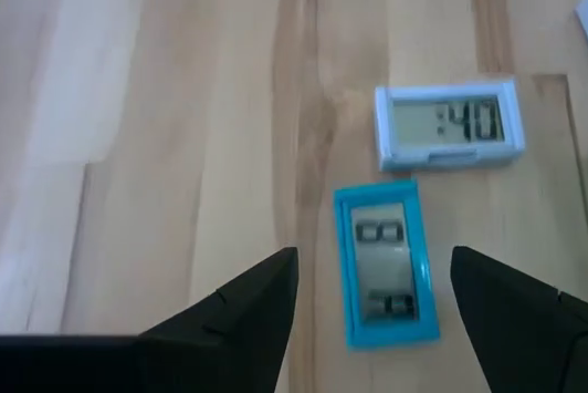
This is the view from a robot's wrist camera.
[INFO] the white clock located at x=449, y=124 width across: 4 centimetres
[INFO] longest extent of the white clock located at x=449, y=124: 6 centimetres
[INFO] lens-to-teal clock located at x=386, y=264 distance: 14 centimetres
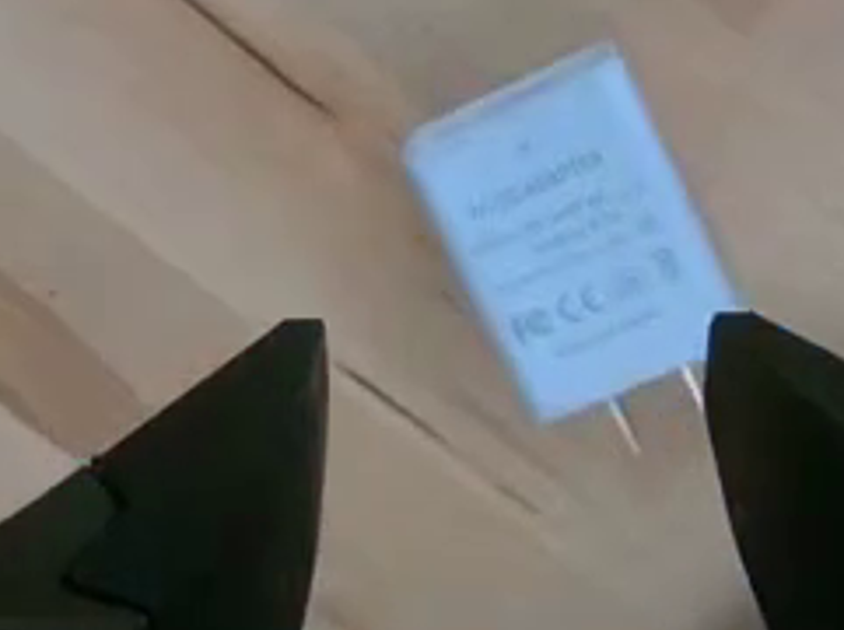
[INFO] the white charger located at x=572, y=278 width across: 3 centimetres
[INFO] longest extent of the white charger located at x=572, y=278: 5 centimetres
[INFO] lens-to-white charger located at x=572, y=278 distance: 17 centimetres
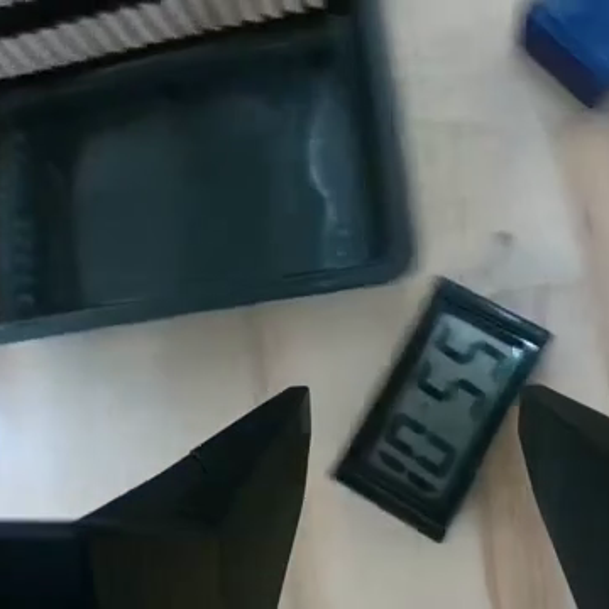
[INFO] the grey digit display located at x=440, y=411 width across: 3 centimetres
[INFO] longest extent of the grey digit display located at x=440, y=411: 6 centimetres
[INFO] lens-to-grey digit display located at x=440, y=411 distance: 15 centimetres
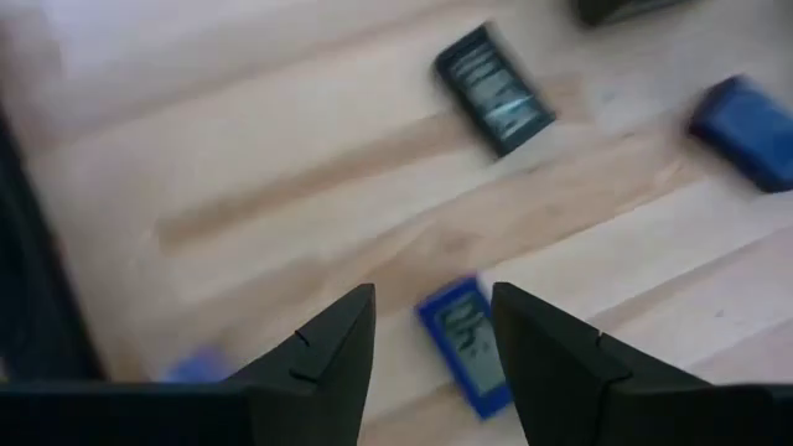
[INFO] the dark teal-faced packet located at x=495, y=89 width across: 3 centimetres
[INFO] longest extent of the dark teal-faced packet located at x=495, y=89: 6 centimetres
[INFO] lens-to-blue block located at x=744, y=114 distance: 21 centimetres
